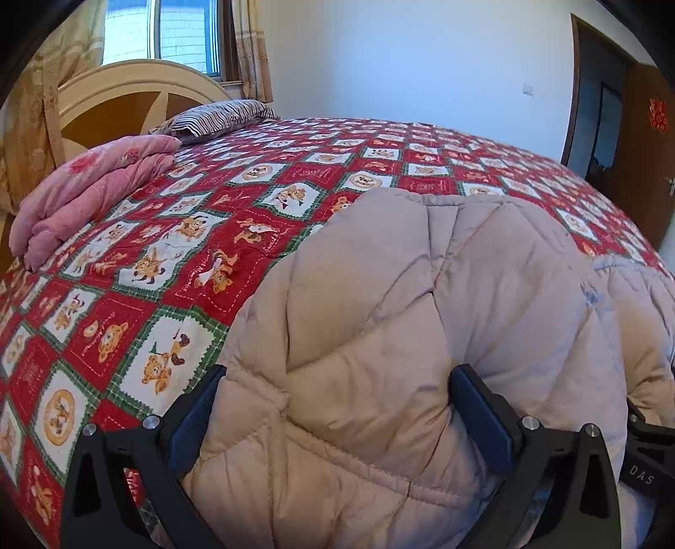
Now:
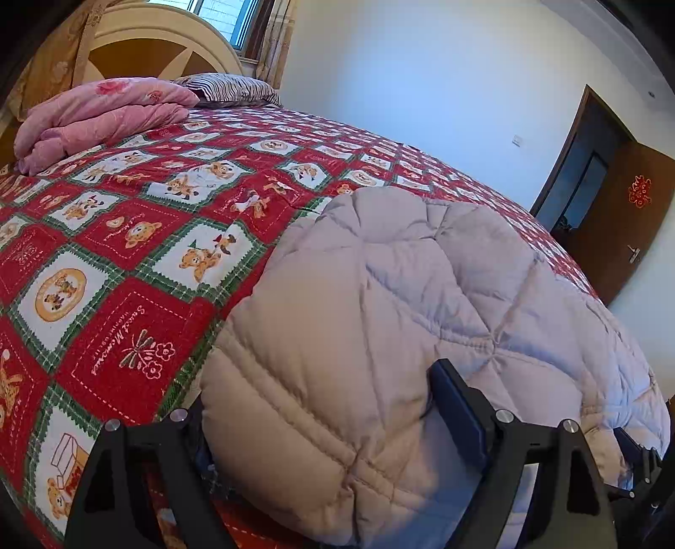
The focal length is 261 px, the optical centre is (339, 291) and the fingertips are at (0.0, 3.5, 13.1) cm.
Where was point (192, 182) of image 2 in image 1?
[161, 254]
